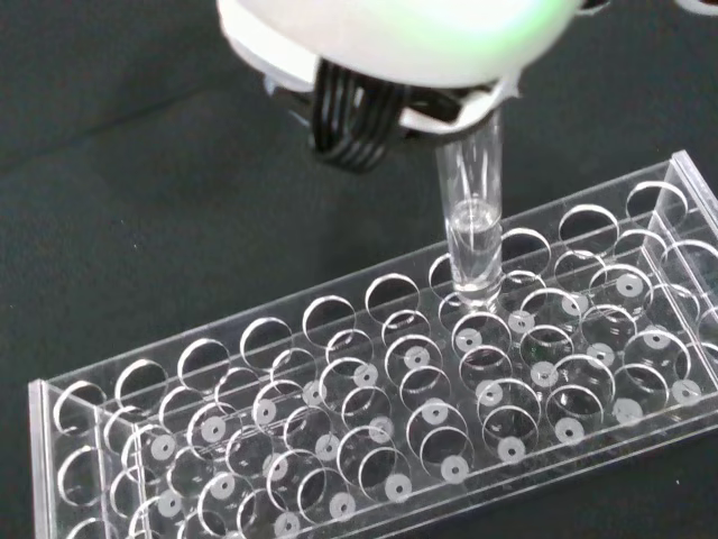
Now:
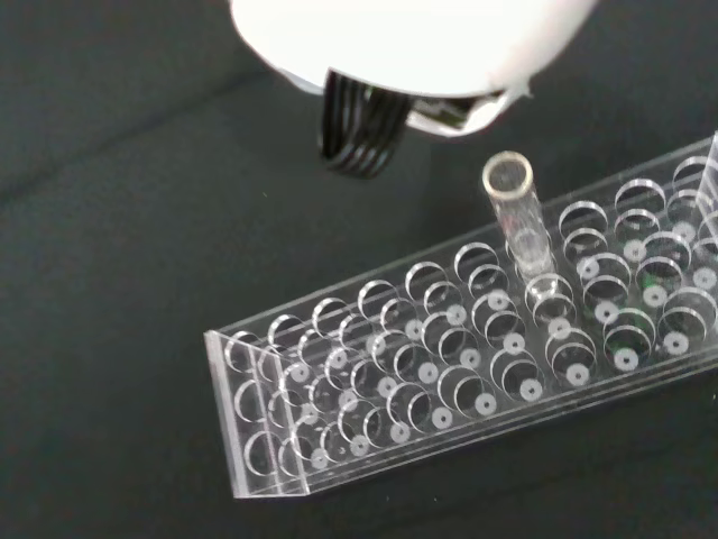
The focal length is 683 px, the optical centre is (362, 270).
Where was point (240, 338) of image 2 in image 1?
[79, 392]
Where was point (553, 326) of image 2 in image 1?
[482, 387]
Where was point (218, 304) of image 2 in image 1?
[62, 357]
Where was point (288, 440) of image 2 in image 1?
[132, 535]
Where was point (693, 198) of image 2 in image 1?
[642, 238]
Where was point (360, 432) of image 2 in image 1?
[234, 528]
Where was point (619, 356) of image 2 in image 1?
[561, 427]
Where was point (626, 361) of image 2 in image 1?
[569, 433]
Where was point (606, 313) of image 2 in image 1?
[543, 376]
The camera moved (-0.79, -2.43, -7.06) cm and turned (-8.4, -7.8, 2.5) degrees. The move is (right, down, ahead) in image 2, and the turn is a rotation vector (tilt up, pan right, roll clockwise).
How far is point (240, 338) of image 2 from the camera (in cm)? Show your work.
In image 1: (79, 392)
Lens distortion: small
Without the rotation = (79, 392) rotated by (8.4, 7.8, -2.5) degrees = (189, 297)
Shift in x = 189 - 240 = -51 px
Pixels from centre = 189 - 362 = -173 px
Depth = (focal length * move right - pixels from centre * move ahead) / shift = (683 * (-0.79) - (-173) * (-7.06)) / (-51) = (-539.57 - 1221.38) / (-51) = -1760.95 / (-51) = 34.5 cm
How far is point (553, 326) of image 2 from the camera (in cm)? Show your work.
In image 1: (482, 387)
Lens distortion: small
Without the rotation = (482, 387) rotated by (8.4, 7.8, -2.5) degrees = (582, 280)
Shift in y = 280 - 326 = -46 px
Pixels from centre = 280 - 270 = 10 px
Depth = (focal length * move down - pixels from centre * move ahead) / shift = (683 * (-2.43) - 10 * (-7.06)) / (-46) = (-1659.69 - (-70.6)) / (-46) = -1589.09 / (-46) = 34.5 cm
